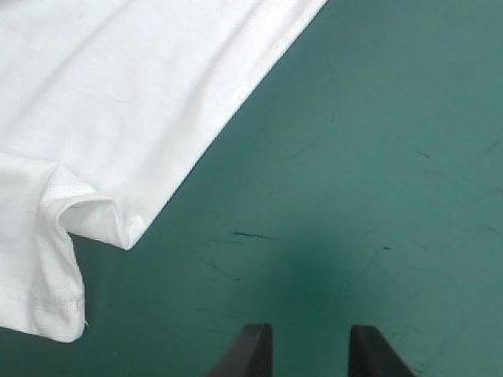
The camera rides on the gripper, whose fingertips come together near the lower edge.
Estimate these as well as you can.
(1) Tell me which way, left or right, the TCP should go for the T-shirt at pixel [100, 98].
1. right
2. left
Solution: 2.
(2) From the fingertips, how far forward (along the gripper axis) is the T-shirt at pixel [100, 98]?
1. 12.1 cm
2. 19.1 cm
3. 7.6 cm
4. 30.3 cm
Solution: 2.
